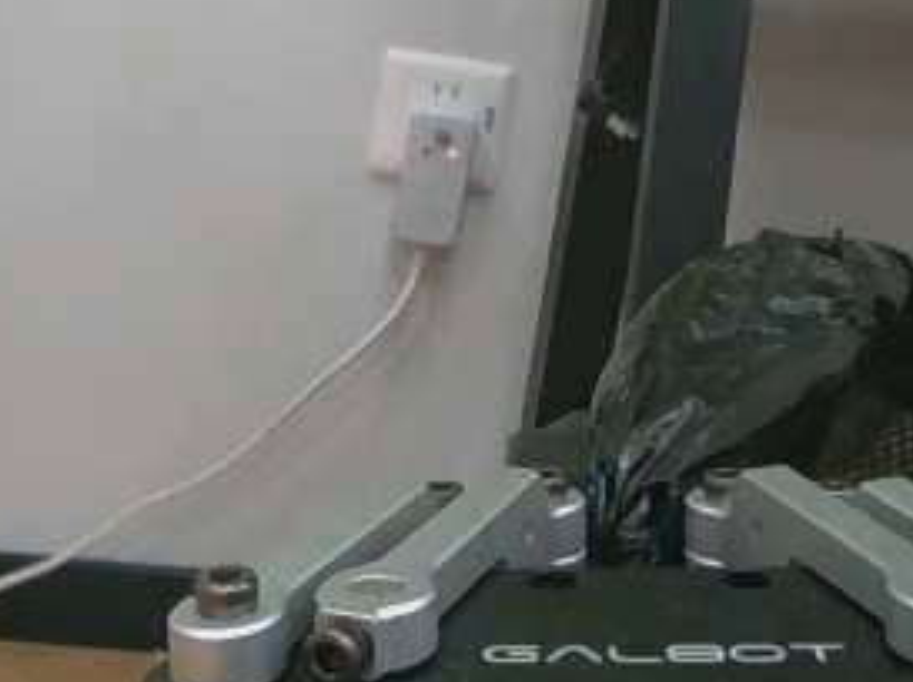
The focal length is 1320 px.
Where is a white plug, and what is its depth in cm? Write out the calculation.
Pixel: (439, 142)
Edge pixels: (420, 245), (445, 114)
Apparent size = √((445 - 420)² + (245 - 114)²) = 133 px
Actual size ≈ 8.7 cm
Depth = focal length · actual size / apparent size = 1320 · 8.7 / 133 = 86.3 cm
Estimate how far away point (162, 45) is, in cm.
84.9
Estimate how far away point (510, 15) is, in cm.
87.9
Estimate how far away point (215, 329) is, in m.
0.88
